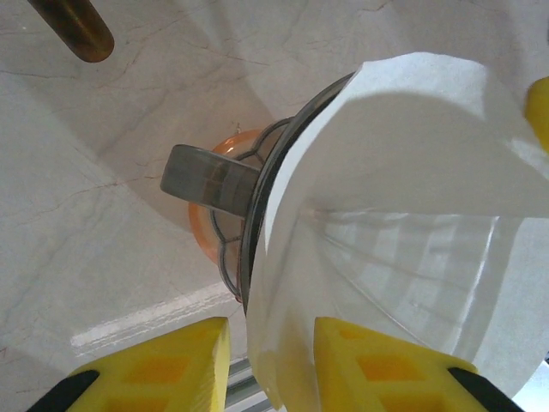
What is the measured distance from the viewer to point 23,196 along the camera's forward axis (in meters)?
0.20

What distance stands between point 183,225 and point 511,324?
187 mm

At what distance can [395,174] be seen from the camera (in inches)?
4.79

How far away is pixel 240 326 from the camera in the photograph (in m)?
0.25

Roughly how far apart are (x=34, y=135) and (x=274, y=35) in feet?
0.56

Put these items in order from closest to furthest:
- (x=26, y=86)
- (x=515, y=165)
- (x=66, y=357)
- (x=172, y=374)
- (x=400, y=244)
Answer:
(x=172, y=374), (x=515, y=165), (x=400, y=244), (x=26, y=86), (x=66, y=357)

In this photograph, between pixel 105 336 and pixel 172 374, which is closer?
pixel 172 374

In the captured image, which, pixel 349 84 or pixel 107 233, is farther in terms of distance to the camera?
pixel 107 233

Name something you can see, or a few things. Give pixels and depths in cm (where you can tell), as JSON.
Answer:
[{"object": "white paper coffee filter", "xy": [412, 146], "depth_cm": 10.5}, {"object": "smoky clear dripper", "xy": [207, 176]}]

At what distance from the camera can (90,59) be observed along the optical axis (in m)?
0.17

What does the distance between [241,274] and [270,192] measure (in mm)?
20

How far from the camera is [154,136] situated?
220 mm

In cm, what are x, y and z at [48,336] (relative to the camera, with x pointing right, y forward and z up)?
(-13.9, 20.9, -8.1)

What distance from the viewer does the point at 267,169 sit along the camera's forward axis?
77 millimetres

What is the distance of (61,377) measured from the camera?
0.21 meters

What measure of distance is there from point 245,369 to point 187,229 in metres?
0.12

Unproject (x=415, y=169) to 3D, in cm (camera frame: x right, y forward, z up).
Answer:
(5.0, 11.6, 1.3)

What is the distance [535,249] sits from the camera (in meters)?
0.11
